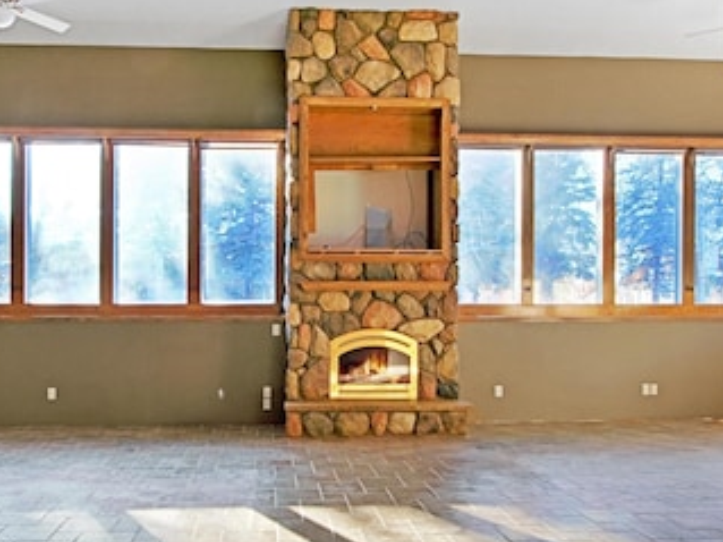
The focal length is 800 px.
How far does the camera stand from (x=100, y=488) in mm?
4861

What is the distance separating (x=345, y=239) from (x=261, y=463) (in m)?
2.50

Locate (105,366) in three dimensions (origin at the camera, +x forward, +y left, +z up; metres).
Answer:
(7.85, 2.56, -0.96)

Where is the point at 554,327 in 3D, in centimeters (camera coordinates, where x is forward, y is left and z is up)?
(825, -199, -60)

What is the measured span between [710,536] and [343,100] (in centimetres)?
479

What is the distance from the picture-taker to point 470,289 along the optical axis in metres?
8.21

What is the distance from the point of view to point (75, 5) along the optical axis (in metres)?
7.26

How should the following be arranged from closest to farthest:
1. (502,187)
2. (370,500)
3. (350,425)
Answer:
(370,500) → (350,425) → (502,187)

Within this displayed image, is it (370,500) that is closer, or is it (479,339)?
(370,500)

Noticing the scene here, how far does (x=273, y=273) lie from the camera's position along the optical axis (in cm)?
809

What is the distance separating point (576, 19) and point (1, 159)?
226 inches

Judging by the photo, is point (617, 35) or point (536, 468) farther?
point (617, 35)

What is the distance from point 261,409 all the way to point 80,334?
1949mm

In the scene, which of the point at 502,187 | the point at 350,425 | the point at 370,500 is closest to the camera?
the point at 370,500

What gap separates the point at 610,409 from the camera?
8.26 metres

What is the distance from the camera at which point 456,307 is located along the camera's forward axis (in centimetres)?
739

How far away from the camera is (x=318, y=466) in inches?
222

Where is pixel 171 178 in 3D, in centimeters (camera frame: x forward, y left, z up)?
(812, 193, 93)

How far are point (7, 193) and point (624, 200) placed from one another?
20.7 ft

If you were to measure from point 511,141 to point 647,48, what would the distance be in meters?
1.66

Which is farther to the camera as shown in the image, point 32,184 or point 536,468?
point 32,184

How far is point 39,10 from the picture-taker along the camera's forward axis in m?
7.35

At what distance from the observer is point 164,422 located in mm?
7844
